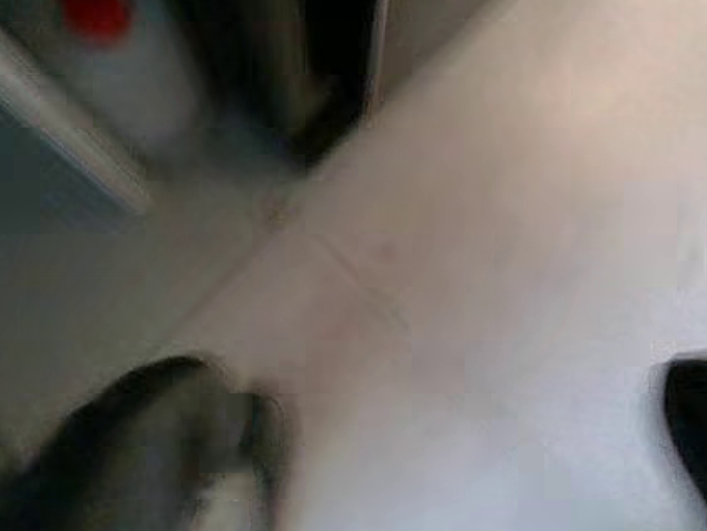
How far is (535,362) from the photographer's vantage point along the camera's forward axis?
652mm

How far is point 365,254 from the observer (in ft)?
2.167

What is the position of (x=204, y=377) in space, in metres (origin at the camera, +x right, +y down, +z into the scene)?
(-0.022, 0.017, 0.099)

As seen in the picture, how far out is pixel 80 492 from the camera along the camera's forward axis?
0.062m

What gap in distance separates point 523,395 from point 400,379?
12.3 cm

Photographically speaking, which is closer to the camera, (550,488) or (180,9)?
(180,9)

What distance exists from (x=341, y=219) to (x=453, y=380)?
194mm

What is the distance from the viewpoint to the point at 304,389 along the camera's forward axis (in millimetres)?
645

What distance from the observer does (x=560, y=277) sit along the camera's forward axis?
66.3 centimetres

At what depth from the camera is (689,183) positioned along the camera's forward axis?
0.689 metres

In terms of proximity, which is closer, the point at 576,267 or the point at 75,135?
the point at 75,135

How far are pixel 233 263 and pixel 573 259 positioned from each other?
0.340 metres

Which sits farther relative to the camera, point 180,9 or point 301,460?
point 301,460

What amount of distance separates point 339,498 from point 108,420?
601 mm

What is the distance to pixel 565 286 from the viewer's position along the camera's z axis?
0.663 metres

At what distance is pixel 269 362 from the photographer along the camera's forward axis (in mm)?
649

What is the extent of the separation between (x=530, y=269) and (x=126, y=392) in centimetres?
61.9

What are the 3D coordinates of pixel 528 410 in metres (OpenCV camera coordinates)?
(0.173, 0.144, 0.647)

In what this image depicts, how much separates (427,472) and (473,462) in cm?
4.7

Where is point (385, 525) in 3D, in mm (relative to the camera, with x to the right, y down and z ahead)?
(31, 254, 632)

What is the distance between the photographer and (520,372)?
650mm
